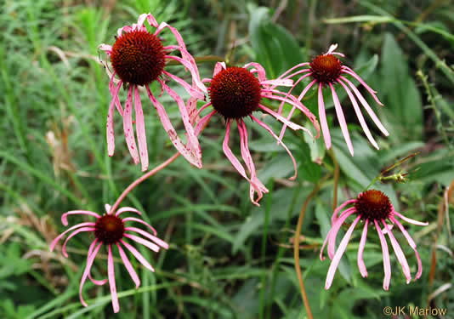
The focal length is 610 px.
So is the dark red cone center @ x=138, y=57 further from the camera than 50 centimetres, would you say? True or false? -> false
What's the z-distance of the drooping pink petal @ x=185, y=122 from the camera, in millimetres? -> 295 millimetres
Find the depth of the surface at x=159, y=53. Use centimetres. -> 32.2 centimetres
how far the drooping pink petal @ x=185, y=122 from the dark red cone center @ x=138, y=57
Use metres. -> 0.044 metres
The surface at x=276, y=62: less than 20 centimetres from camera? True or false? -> false
